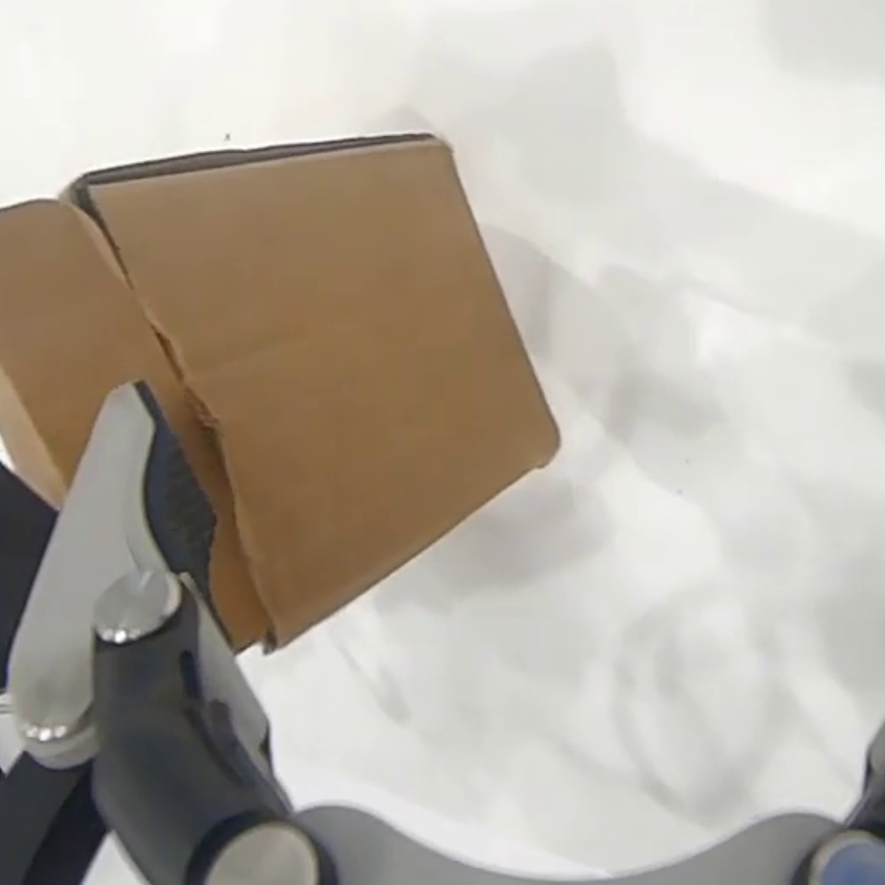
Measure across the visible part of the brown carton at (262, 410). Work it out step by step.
Physical span ≈ 8.1 cm
Endpoints: (165, 160), (339, 607)
Span in the image = √((339 − 165)² + (607 − 160)²) = 480 px
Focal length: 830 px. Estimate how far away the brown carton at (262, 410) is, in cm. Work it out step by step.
Depth = focal length × physical span ÷ span in the image = 830 × 8.1 ÷ 480 = 14.0 cm
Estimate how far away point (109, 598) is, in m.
0.08
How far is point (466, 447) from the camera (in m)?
0.17
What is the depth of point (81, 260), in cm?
12.4
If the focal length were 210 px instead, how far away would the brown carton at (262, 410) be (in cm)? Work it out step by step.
Depth = focal length × physical span ÷ span in the image = 210 × 8.1 ÷ 480 = 3.5 cm
